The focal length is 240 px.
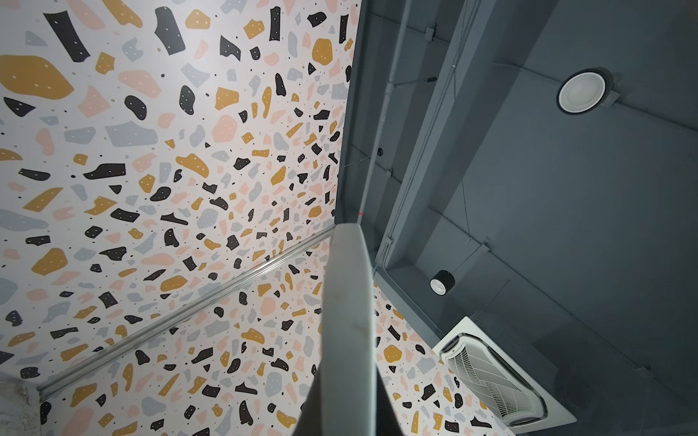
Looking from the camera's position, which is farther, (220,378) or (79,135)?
(220,378)

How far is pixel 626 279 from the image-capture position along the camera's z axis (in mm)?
1970

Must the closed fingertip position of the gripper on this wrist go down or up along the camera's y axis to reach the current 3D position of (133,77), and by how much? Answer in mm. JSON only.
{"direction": "up", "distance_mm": 280}

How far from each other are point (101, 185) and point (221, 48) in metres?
0.329

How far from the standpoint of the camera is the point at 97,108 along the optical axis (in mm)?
395

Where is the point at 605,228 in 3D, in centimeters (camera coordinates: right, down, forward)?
(207.9, 1.1, 194.6)

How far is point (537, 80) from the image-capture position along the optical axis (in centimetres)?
192.0

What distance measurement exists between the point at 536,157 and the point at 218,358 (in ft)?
8.563

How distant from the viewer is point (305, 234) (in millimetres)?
999

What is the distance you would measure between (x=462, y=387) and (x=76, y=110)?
3.762ft

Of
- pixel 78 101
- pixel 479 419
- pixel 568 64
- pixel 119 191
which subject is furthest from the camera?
pixel 568 64

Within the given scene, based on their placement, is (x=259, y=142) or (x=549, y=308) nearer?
(x=259, y=142)

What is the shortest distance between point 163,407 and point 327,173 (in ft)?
2.571

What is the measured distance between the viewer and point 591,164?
6.130ft

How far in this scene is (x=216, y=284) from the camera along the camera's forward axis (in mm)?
822

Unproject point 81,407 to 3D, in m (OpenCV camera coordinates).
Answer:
(-0.667, 0.428, 0.616)

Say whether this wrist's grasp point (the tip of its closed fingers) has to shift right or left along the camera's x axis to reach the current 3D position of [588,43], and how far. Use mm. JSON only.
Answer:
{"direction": "right", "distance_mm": 1661}

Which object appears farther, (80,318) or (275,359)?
(275,359)

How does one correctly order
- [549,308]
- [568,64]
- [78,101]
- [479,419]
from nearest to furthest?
1. [78,101]
2. [479,419]
3. [568,64]
4. [549,308]

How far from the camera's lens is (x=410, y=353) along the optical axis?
2.848 feet

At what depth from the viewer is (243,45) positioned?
1.573ft

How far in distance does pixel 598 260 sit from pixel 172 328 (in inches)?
117.00

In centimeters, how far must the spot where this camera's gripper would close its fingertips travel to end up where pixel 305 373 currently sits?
77.6

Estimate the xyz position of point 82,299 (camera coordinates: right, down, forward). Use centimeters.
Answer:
(-60.1, 15.5, 55.9)

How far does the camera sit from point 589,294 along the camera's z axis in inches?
86.23

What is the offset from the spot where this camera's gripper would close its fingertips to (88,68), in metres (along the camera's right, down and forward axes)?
(-0.381, -0.271, 0.269)

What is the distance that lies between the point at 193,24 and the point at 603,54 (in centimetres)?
245.3
